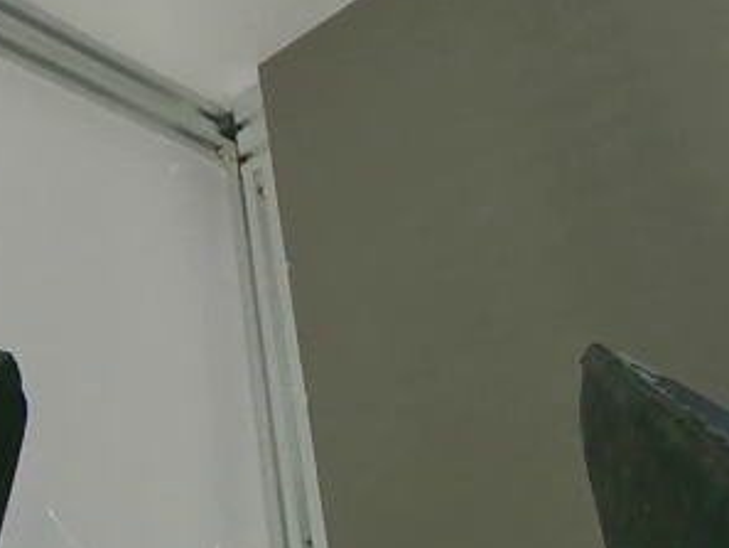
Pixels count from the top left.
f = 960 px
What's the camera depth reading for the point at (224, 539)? 24.6 in
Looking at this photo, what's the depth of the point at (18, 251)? 22.5 in
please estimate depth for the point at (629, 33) 21.1 in
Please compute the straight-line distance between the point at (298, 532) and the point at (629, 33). 14.1 in
